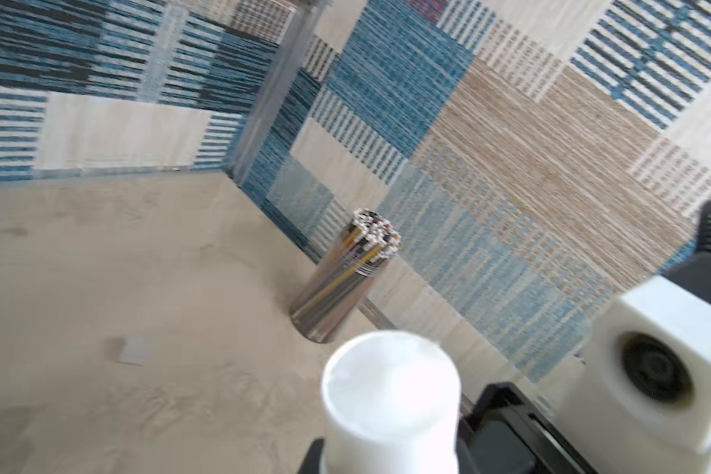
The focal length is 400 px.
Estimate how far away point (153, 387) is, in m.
0.415
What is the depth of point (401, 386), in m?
0.064
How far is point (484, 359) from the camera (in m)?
0.717
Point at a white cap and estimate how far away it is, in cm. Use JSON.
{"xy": [389, 467], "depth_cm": 5.9}
